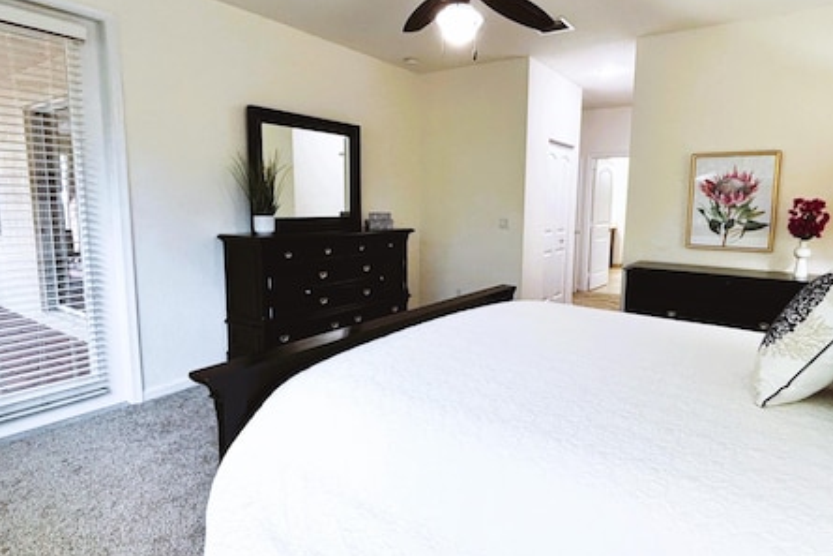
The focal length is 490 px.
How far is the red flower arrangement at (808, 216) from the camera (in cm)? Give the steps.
Opposite edges: (808, 198), (808, 241)
True size ≈ 27.2 cm
Size in pixels = 241 - 198 = 43 px
Depth = focal length * true size / size in pixels = 490 * 27.2 / 43 = 310.0 cm
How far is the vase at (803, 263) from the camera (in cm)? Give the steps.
Opposite edges: (802, 240), (801, 281)
True size ≈ 26.2 cm
Size in pixels = sqrt((802 - 801)^2 + (281 - 240)^2) = 41 px
Depth = focal length * true size / size in pixels = 490 * 26.2 / 41 = 313.1 cm
